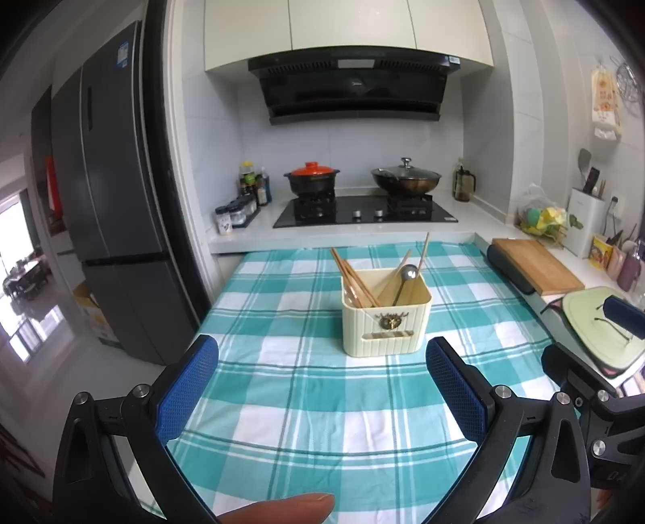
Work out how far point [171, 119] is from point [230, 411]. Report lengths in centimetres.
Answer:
~84.0 cm
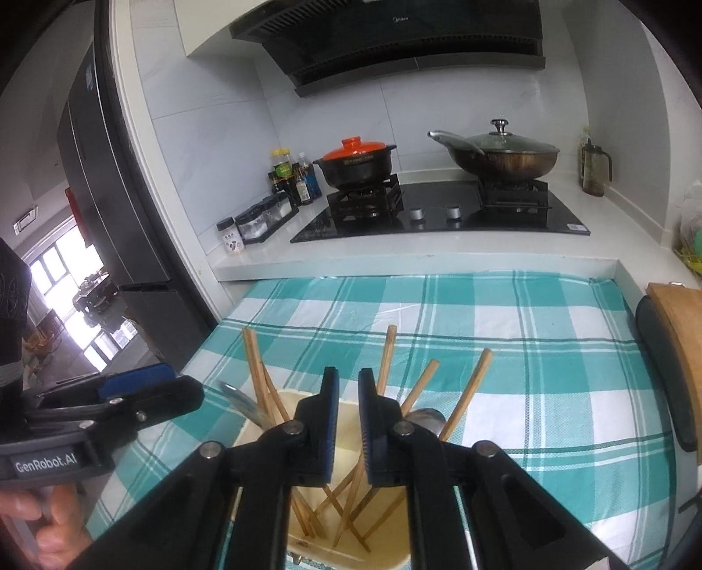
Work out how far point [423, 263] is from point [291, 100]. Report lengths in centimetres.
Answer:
~89.3 cm
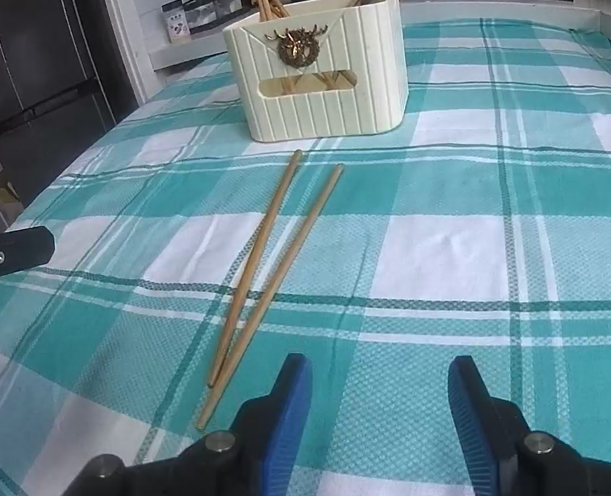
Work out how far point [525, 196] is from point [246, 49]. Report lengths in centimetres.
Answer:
~27.2 cm
